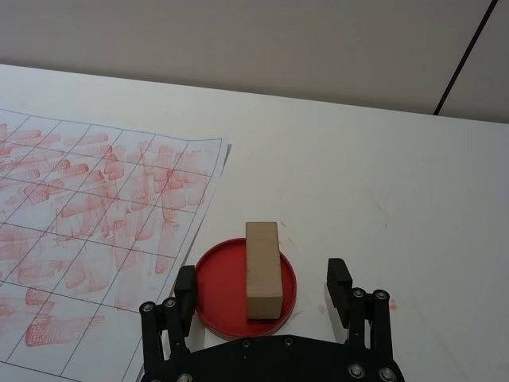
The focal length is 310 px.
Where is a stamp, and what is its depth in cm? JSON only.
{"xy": [262, 270], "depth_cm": 15.2}
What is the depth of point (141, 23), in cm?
30.9
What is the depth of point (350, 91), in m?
0.313
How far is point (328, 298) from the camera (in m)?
0.190
